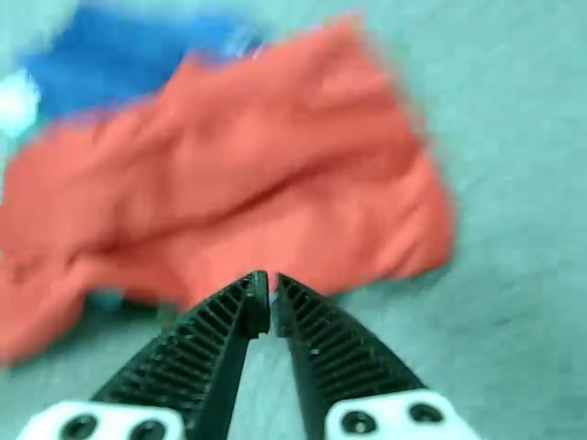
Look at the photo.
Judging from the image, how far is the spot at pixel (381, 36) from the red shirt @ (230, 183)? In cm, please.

Approx. 15.3 cm.

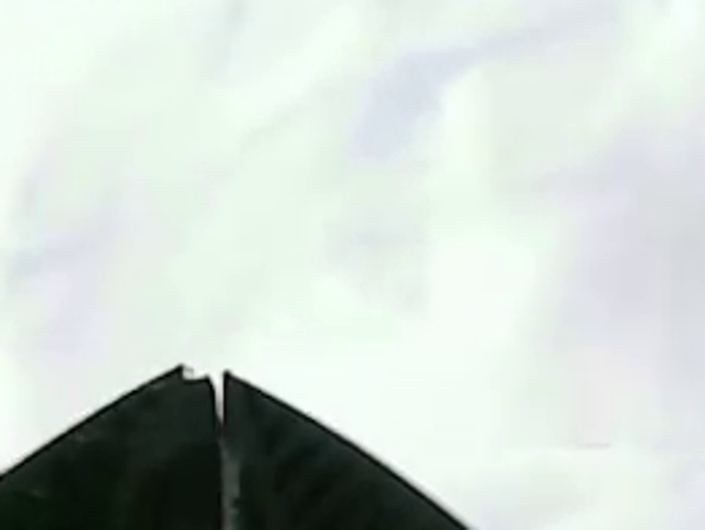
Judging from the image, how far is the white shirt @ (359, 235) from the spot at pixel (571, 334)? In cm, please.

Approx. 4.4 cm.

